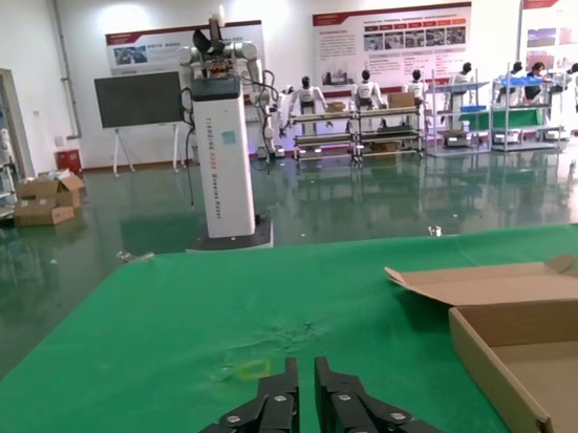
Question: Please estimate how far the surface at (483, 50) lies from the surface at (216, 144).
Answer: around 5.57 m

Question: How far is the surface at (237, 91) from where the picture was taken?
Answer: around 2.66 m

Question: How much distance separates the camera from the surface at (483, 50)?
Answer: around 6.47 m

